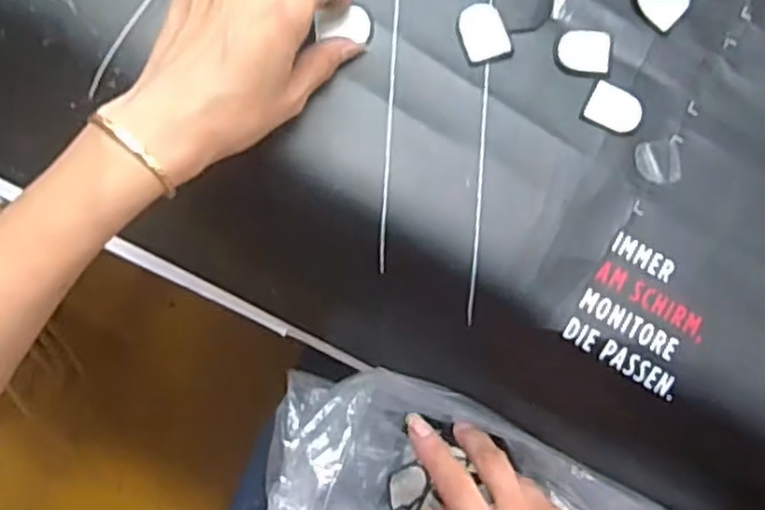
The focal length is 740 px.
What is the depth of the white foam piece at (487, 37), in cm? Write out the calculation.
Edges: (471, 4), (493, 61)
Real size ≈ 3.5 cm
Size in the image = √((493 - 471)² + (61 - 4)²) = 61 px
Depth = focal length · real size / size in the image = 740 · 3.5 / 61 = 42.5 cm
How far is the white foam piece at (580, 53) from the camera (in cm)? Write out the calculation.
Edges: (555, 53), (610, 53)
Real size ≈ 3.2 cm
Size in the image = 610 - 555 = 55 px
Depth = focal length · real size / size in the image = 740 · 3.2 / 55 = 43.1 cm
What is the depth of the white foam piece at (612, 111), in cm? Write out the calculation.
Edges: (588, 97), (640, 123)
Real size ≈ 3.4 cm
Size in the image = √((640 - 588)² + (123 - 97)²) = 58 px
Depth = focal length · real size / size in the image = 740 · 3.4 / 58 = 43.4 cm
